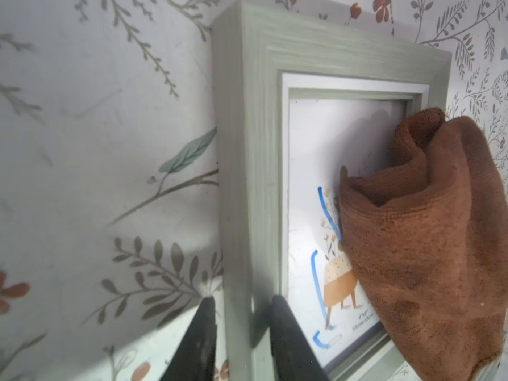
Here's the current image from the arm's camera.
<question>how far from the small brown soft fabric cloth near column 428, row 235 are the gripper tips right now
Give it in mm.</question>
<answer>~84 mm</answer>
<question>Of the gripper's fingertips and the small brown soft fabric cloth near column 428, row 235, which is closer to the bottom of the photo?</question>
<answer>the gripper's fingertips</answer>
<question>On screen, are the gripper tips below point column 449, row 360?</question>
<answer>no</answer>
